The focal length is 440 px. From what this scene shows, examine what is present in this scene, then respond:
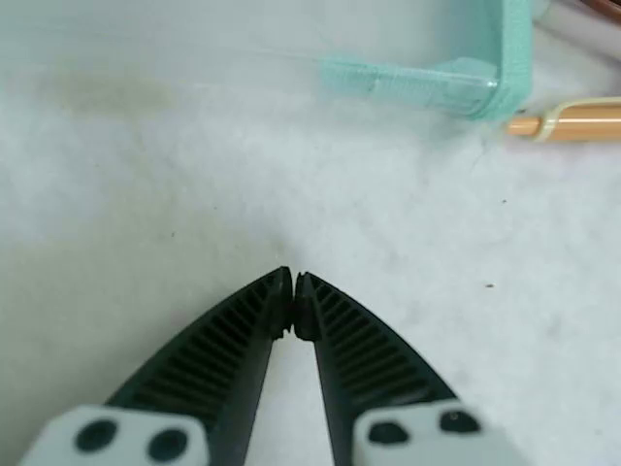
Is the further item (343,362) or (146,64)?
(146,64)

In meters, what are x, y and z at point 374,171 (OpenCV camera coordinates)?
(0.030, -0.024, 0.189)

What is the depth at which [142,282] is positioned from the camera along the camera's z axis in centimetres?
17.7

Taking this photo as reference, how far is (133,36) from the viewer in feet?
0.61

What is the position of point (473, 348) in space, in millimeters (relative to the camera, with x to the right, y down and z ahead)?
(70, 51, 185)

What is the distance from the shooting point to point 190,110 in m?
0.18

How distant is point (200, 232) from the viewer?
0.18 meters

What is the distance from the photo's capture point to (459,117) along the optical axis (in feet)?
0.61

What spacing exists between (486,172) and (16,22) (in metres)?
0.21

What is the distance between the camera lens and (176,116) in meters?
0.18

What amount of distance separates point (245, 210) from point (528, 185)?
0.12 metres

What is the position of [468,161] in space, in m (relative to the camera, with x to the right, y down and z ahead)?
(0.071, -0.028, 0.192)

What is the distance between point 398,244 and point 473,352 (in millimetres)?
55

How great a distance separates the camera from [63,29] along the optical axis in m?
0.18

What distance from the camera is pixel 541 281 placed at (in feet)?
0.62

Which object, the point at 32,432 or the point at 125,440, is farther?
the point at 32,432

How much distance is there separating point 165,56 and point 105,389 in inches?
5.39

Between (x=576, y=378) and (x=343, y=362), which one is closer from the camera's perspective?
(x=343, y=362)

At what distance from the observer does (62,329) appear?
174 millimetres

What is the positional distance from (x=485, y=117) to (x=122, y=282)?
0.527 feet

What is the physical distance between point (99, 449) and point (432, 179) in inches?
6.23
